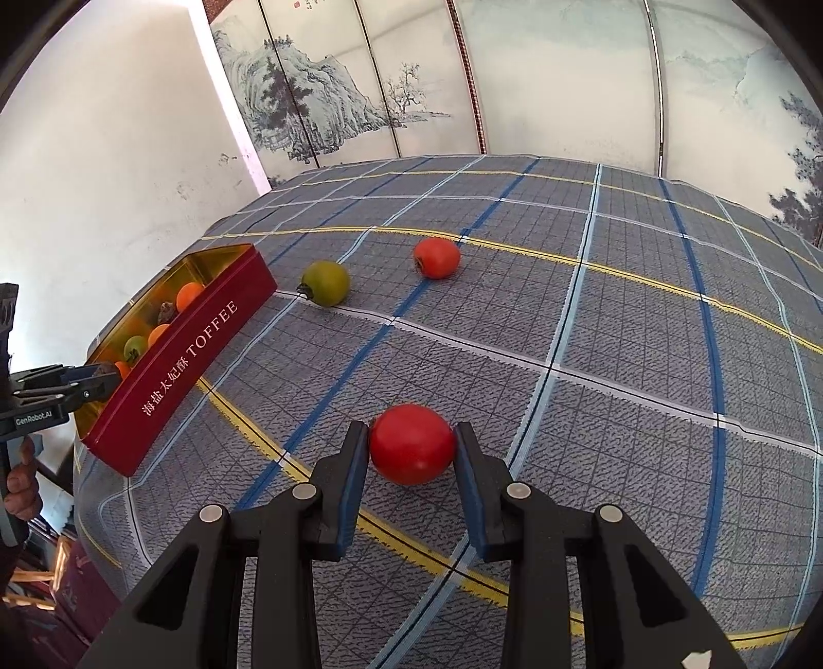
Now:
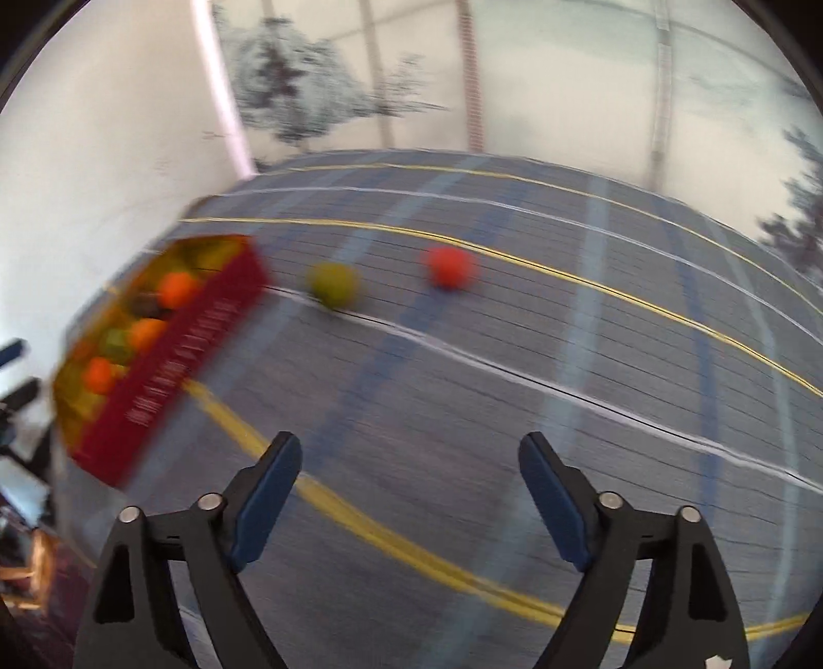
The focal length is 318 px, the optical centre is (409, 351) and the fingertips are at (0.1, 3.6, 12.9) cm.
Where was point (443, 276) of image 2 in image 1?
[434, 268]
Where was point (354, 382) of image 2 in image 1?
[344, 370]
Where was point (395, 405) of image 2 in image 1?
[382, 389]
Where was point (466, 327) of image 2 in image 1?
[454, 312]
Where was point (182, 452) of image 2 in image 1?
[186, 440]
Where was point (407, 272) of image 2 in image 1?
[400, 267]
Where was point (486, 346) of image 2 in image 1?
[472, 328]
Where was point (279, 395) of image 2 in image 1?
[274, 385]
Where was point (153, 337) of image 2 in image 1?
[166, 338]
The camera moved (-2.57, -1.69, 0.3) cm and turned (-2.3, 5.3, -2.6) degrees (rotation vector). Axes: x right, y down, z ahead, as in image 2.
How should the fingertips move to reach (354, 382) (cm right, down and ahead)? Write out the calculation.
Same point in image 1: (344, 370)
Lens distortion: small
Corrected for the turn = (344, 370) rotated by (2.3, -5.3, 2.6) degrees = (312, 354)
Shift in x = 312 − 354 = -42 px
Pixels from centre = 312 − 409 = -97 px
Depth = (focal length × move right − pixels from centre × move ahead) / shift = (318 × (-2.57) − (-97) × 0.3) / (-42) = (-817.26 − (-29.1)) / (-42) = -788.16 / (-42) = 18.8 cm
Right of the camera = (x − centre x) × depth / focal length = (354 − 409) × 18.8 / 318 = -3.3 cm
Down from the camera = (y − centre y) × depth / focal length = (382 − 351) × 18.8 / 318 = 1.8 cm
From the fingertips = (right, down, depth) − fingertips = (-3.3, 1.8, 18.8) − (0.1, 3.6, 12.9) = (-3.4, -1.8, 5.9) cm
Would the fingertips close on that exact spot? no
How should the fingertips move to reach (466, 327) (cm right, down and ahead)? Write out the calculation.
Same point in image 1: (454, 312)
Lens distortion: small
Corrected for the turn = (454, 312) rotated by (2.3, -5.3, 2.6) degrees = (426, 301)
Shift in x = 426 − 466 = -40 px
Pixels from centre = 426 − 409 = 17 px
Depth = (focal length × move right − pixels from centre × move ahead) / shift = (318 × (-2.57) − 17 × 0.3) / (-40) = (-817.26 − 5.1) / (-40) = -822.36 / (-40) = 20.6 cm
Right of the camera = (x − centre x) × depth / focal length = (466 − 409) × 20.6 / 318 = 3.7 cm
Down from the camera = (y − centre y) × depth / focal length = (327 − 351) × 20.6 / 318 = -1.6 cm
From the fingertips = (right, down, depth) − fingertips = (3.7, -1.6, 20.6) − (0.1, 3.6, 12.9) = (3.6, -5.2, 7.7) cm
Would the fingertips close on that exact spot? no
